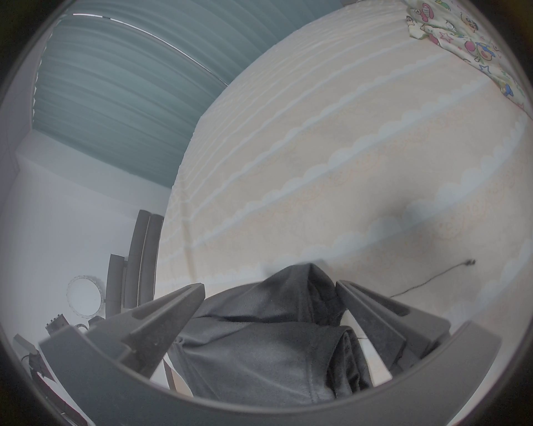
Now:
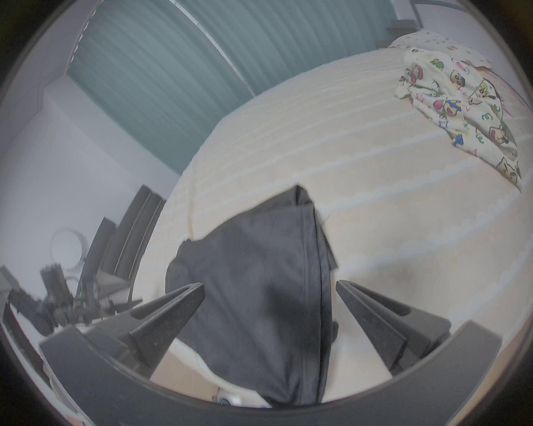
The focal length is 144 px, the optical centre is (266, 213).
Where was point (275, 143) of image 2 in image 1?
[278, 116]
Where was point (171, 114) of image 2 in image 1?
[147, 130]
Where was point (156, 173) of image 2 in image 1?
[151, 194]
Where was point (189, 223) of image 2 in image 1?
[189, 258]
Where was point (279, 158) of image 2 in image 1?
[296, 133]
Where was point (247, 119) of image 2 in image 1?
[228, 106]
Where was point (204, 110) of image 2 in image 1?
[179, 115]
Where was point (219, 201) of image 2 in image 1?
[219, 220]
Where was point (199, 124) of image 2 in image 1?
[179, 132]
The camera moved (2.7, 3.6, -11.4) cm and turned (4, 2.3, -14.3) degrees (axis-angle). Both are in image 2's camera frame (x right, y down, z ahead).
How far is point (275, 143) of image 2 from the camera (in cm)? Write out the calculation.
Same point in image 1: (278, 116)
Lens distortion: too large to triangulate
Estimated depth ≈ 33.7 cm
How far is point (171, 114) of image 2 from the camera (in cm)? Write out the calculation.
Same point in image 1: (147, 130)
Lens distortion: too large to triangulate
Estimated depth ≈ 128.3 cm
